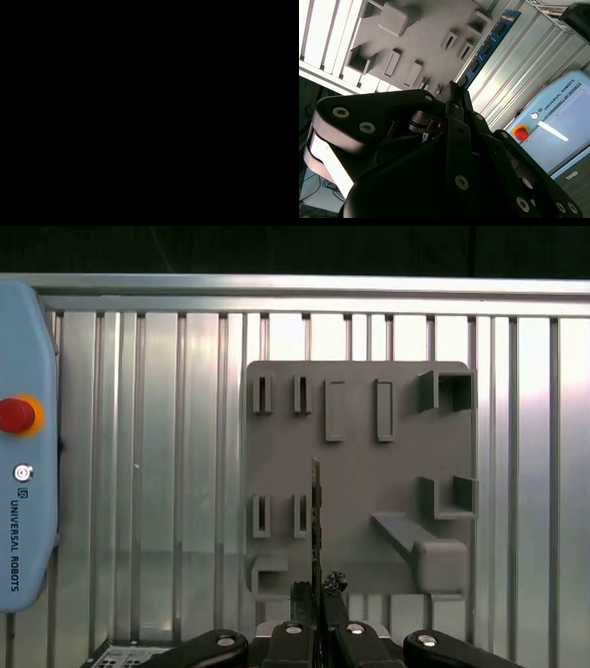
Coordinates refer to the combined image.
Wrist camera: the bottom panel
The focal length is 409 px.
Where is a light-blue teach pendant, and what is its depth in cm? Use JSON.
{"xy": [8, 447], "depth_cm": 35.1}
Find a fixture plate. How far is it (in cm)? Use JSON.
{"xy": [357, 487], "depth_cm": 37.6}
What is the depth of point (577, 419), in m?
0.383
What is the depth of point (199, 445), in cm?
38.3
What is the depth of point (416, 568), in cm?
24.4
